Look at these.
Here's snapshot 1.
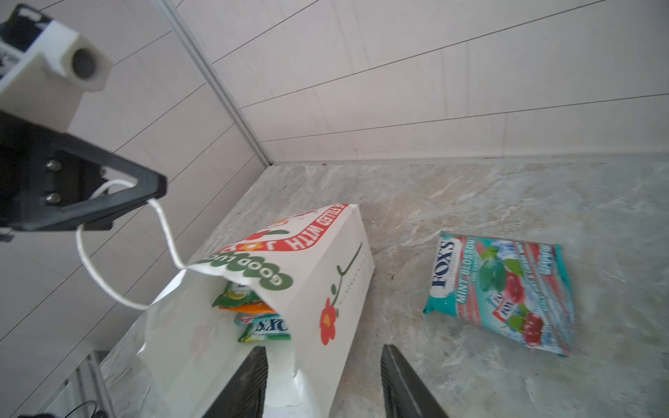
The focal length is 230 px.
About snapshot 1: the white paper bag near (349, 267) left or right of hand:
Right.
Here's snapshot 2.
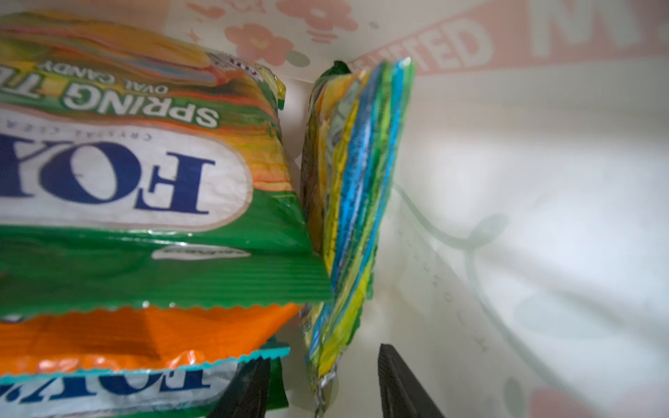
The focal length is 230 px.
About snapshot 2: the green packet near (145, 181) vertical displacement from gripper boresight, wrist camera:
7 cm up.
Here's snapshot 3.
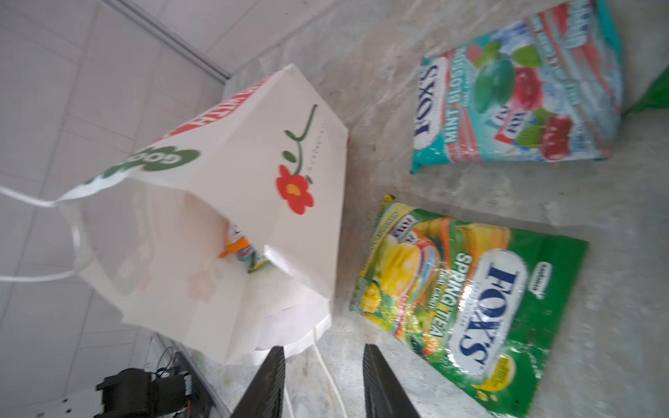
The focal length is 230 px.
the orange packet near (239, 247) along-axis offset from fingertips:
23 cm.
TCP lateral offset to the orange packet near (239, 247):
12 cm to the left.
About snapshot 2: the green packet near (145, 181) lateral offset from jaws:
5 cm to the left.
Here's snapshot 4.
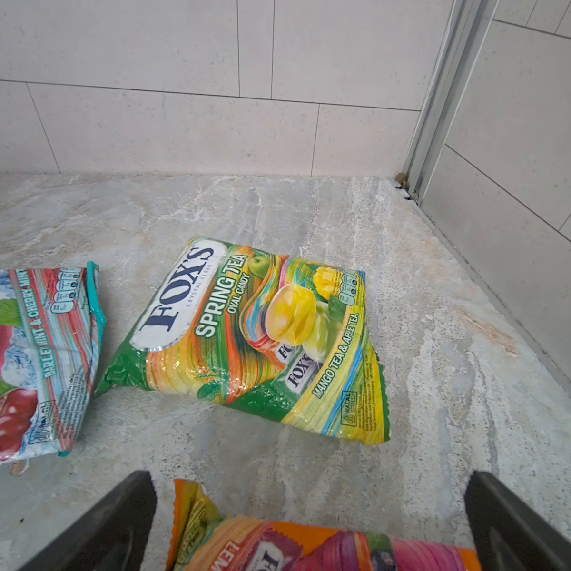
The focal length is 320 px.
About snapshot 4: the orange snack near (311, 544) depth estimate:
13 cm.
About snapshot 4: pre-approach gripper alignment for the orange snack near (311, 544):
0 cm to the right / 5 cm down.
